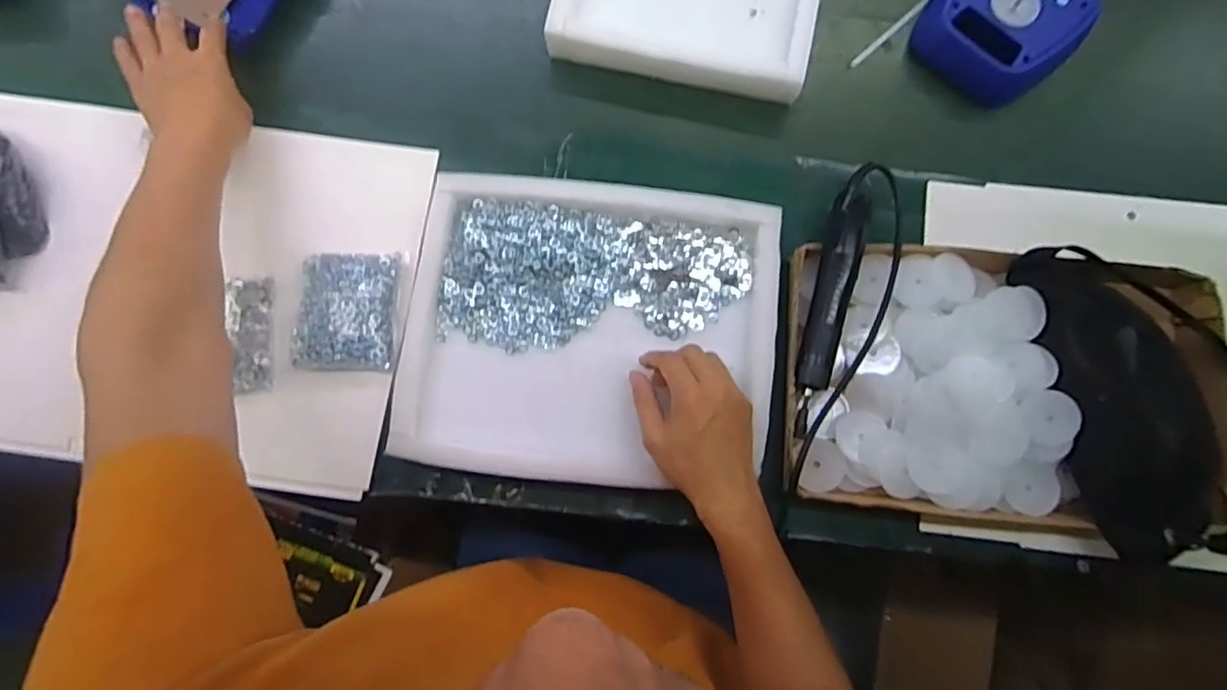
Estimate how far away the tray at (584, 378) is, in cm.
59.3
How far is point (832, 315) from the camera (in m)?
0.56
